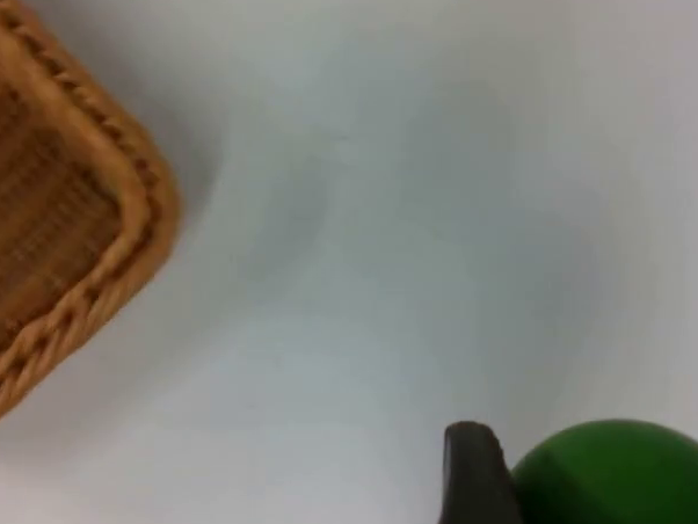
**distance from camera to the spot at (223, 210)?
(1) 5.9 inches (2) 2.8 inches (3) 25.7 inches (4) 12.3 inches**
(4)

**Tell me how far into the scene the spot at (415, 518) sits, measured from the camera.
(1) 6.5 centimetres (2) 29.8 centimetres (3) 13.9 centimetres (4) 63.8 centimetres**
(2)

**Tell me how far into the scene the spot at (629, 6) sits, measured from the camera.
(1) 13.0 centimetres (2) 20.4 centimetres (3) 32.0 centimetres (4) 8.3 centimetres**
(3)

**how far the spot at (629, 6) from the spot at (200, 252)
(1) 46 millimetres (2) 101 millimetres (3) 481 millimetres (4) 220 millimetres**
(4)

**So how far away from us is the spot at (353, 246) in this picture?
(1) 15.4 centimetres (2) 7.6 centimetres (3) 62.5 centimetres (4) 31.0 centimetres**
(4)

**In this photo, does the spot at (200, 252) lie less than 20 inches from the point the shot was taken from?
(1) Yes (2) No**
(1)

